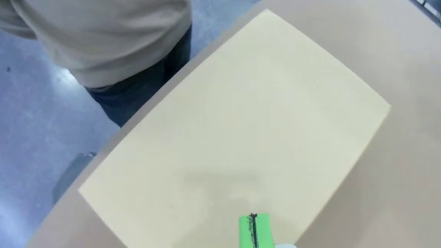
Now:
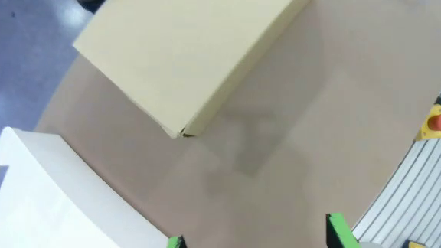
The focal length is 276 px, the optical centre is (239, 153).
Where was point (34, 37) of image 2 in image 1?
[27, 100]
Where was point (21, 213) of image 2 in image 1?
out of view
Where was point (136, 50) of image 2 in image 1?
[161, 217]
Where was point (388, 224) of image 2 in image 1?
out of view
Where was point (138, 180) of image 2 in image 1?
out of view
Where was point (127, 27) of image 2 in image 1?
[149, 182]
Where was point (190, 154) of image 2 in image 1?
out of view
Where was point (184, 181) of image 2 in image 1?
out of view
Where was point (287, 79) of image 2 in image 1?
[320, 235]
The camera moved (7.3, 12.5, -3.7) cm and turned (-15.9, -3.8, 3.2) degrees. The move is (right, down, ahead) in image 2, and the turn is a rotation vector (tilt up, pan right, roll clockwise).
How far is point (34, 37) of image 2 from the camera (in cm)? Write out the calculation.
In image 1: (27, 100)
Lens distortion: too large to triangulate
Depth ≈ 132.6 cm
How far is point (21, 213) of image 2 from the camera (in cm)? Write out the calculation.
In image 1: out of view, so can't triangulate
Depth ≈ 41.3 cm
